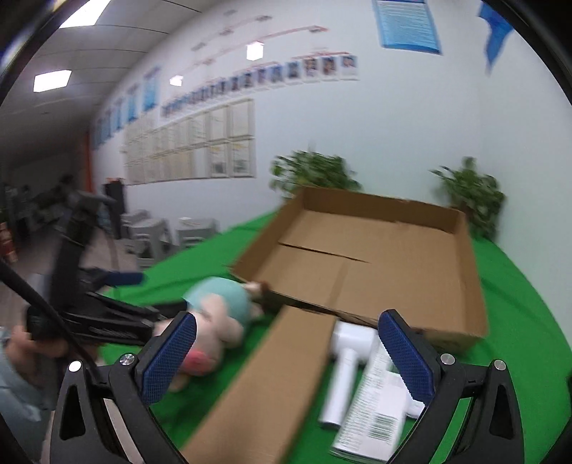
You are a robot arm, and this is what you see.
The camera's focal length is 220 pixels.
Query: please estimate depth for point (400, 385)
[mm]
Result: 207
Query: Can you see whether point (367, 243) or point (188, 394) is farther from the camera?
Result: point (367, 243)
Query: Checking: how far is point (326, 354) from my camera right now? [mm]
Result: 251
